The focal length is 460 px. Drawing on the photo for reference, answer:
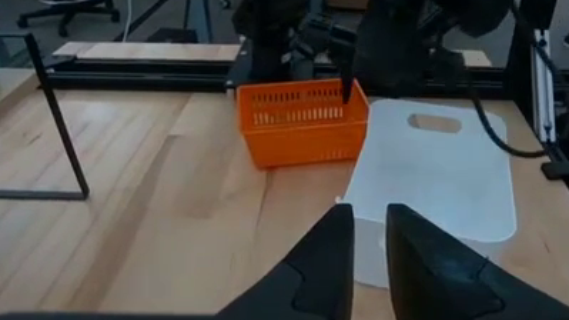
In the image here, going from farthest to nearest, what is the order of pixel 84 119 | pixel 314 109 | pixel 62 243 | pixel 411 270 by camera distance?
pixel 84 119 → pixel 314 109 → pixel 62 243 → pixel 411 270

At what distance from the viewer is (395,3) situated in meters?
0.430

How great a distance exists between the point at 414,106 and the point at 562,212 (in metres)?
0.192

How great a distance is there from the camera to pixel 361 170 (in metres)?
0.426

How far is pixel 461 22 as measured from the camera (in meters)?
0.401

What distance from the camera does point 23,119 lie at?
2.190 ft

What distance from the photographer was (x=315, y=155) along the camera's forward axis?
0.539 metres

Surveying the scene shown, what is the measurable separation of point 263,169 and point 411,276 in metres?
0.463

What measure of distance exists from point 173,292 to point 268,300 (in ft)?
1.201

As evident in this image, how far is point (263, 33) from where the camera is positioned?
0.640m

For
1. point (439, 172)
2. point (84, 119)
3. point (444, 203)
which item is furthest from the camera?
point (84, 119)

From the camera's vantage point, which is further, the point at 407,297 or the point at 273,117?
the point at 273,117

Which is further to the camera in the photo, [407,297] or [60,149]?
[60,149]

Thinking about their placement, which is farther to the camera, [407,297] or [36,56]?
[36,56]

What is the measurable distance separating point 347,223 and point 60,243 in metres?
0.436

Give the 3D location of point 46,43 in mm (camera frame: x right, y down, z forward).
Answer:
(-1599, -791, 3280)

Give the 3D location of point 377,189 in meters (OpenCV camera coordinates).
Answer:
(0.082, 0.025, 0.400)

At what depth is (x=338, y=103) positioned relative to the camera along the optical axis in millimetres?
591

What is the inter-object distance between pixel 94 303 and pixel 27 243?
0.373 ft

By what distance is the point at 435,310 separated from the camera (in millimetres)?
71

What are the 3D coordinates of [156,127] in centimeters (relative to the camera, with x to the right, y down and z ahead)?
(-16.7, -4.3, 63.0)

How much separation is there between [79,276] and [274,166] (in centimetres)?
22.7

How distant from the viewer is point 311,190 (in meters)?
0.509
